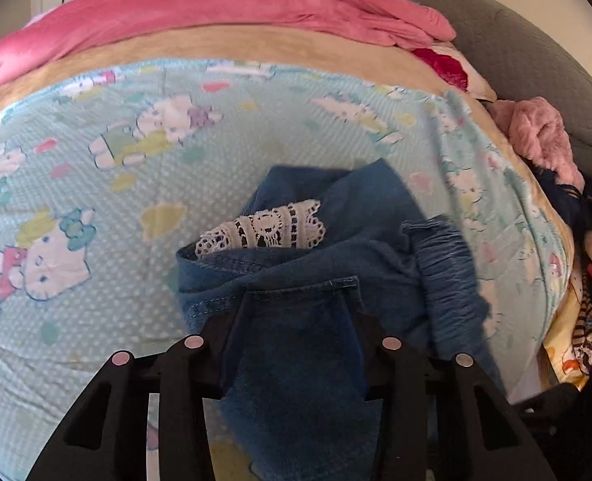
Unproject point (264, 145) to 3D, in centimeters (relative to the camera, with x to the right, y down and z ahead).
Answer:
(-2.7, -8.5, 21.0)

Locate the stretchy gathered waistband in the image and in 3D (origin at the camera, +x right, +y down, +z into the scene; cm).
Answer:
(446, 260), at (7.8, 1.1, 11.3)

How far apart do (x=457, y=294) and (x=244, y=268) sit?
0.110m

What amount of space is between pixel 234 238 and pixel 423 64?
101.7 cm

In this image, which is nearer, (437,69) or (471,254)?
(471,254)

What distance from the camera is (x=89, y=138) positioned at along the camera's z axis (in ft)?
0.554

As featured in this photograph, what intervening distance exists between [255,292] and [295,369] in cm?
3.8

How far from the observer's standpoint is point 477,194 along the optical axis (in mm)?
275

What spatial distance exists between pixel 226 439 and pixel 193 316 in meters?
0.072

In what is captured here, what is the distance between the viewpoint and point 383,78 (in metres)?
0.406

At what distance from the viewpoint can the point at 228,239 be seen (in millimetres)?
126

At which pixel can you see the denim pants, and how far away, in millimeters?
(332, 269), 114 millimeters

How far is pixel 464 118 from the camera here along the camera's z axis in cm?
39.5

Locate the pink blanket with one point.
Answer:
(209, 12)

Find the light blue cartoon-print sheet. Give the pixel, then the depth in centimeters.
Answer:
(87, 178), 15.1 centimeters

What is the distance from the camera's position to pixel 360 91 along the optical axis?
32.2cm

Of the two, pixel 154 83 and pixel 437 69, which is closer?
pixel 154 83

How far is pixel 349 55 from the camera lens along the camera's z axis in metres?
0.445

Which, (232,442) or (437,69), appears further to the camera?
(437,69)

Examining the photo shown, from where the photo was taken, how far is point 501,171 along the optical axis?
0.360m

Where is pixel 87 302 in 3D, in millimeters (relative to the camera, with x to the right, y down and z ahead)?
(-130, 40, 114)
